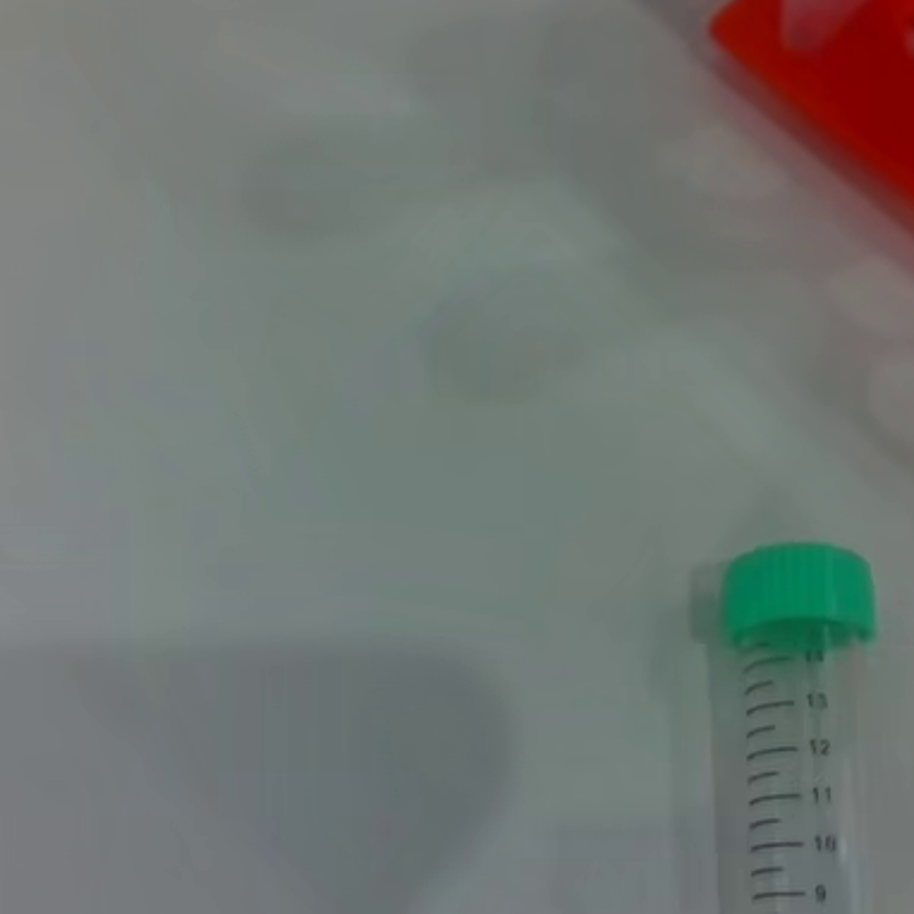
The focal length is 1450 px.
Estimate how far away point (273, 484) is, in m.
0.216
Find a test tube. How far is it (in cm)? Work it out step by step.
Pixel: (797, 601)
Edge pixels: (716, 794), (860, 794)
Span in pixels = 860 - 716 = 144 px
Actual span ≈ 2.1 cm
Depth = focal length × actual span / span in pixels = 1450 × 2.1 / 144 = 21.1 cm
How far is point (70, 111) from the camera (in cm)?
23.4
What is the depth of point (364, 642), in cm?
20.9
